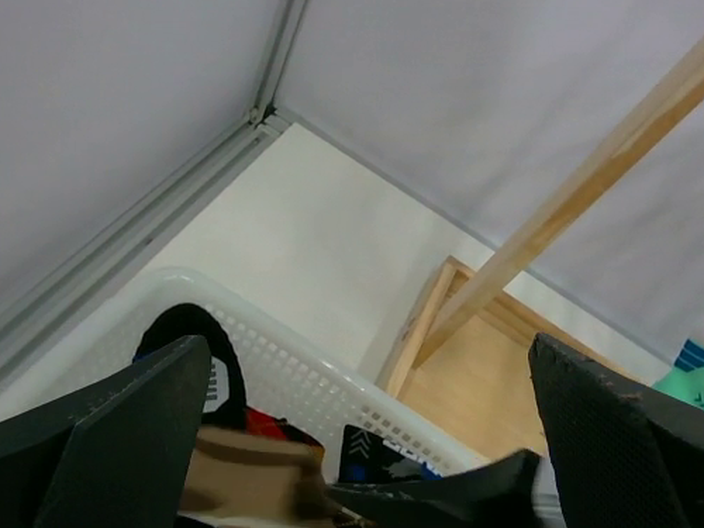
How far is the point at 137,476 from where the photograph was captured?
105 millimetres

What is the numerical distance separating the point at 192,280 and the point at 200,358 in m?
0.320

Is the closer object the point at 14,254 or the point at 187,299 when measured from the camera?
the point at 187,299

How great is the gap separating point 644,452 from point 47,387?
0.377m

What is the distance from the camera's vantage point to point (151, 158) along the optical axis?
626 mm

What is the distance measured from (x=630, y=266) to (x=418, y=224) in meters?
0.298

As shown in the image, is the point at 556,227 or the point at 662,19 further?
the point at 662,19

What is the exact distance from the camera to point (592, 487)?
10.5 cm

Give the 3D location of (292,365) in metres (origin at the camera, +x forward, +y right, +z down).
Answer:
(0.459, -0.050, 0.085)

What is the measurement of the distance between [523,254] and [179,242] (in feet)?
1.173

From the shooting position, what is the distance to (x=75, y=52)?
0.412 meters

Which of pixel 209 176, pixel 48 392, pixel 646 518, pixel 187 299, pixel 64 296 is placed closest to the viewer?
pixel 646 518

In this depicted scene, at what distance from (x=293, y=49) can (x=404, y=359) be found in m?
0.461

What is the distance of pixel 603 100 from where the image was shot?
0.642m

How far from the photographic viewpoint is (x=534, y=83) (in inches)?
26.07

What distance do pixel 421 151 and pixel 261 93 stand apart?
0.246m

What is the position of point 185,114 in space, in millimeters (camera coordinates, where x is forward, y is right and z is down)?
(639, -192, -172)

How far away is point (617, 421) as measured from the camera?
94 mm

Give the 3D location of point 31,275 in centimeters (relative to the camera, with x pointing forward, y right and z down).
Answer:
(53.5, -31.1, 1.1)

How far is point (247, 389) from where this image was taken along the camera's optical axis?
482mm

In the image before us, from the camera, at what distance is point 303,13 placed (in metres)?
0.720

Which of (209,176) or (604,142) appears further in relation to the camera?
(209,176)

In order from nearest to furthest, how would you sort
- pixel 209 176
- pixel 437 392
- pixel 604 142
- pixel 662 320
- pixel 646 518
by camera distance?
pixel 646 518 → pixel 604 142 → pixel 437 392 → pixel 209 176 → pixel 662 320
